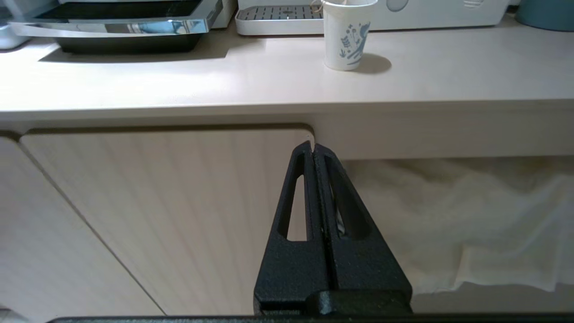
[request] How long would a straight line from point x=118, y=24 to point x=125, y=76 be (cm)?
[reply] approx. 7.7 cm
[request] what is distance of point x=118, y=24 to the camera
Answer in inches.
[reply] approx. 16.8 in
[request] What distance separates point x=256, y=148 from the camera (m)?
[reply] approx. 0.406 m
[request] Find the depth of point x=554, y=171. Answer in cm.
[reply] approx. 65.4 cm
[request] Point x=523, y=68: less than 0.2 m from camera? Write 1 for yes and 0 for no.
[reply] 0
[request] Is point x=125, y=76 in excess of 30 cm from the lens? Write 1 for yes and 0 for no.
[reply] 1
